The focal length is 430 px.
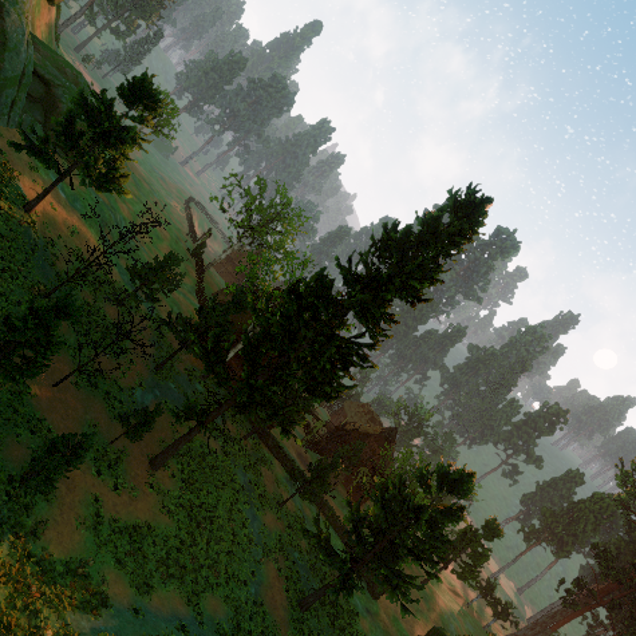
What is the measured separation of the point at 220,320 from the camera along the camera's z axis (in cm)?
3091

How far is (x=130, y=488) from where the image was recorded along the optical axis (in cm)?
2356

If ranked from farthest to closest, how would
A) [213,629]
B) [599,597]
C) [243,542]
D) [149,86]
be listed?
1. [599,597]
2. [243,542]
3. [149,86]
4. [213,629]

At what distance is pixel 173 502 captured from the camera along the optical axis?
25605mm

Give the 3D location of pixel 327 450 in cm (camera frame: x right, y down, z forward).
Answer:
(114, 1587, 5157)

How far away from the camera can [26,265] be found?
25316 mm

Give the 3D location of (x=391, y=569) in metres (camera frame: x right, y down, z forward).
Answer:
(4.36, 14.87, 25.51)

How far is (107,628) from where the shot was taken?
1672 cm

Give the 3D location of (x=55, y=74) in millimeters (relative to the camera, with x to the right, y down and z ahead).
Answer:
(-23056, -21428, 37539)

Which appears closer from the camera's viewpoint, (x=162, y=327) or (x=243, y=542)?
(x=243, y=542)

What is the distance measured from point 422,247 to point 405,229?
143 centimetres

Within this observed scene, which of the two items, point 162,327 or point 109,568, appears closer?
point 109,568

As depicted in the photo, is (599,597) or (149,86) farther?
(599,597)

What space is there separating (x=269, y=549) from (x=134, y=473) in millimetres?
11068

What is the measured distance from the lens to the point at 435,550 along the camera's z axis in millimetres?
25222

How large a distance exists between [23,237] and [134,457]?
14757 millimetres

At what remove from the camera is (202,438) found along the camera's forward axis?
104ft

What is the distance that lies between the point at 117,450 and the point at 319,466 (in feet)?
49.2

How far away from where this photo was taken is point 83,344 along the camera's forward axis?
2663cm

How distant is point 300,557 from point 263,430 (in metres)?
11.3

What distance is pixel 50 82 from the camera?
36.1 metres

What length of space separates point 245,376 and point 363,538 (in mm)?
15451

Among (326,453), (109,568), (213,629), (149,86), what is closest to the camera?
(109,568)
